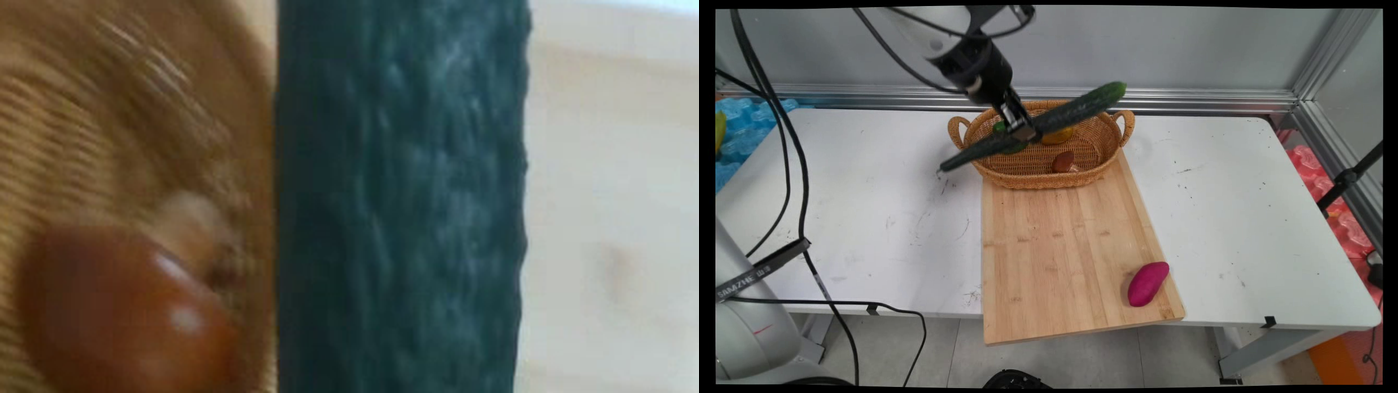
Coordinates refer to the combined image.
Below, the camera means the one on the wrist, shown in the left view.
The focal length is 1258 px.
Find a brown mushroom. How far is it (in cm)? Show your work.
Pixel: (125, 314)
Opposite edges: (21, 322), (223, 298)
Size in the image = sqrt((223 - 21)^2 + (322 - 298)^2) = 203 px
Real size ≈ 6.4 cm
Depth = focal length * real size / size in the image = 1258 * 6.4 / 203 = 39.7 cm
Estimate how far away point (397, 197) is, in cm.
14.3
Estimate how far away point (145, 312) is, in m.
0.370
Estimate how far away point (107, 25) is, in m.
0.435
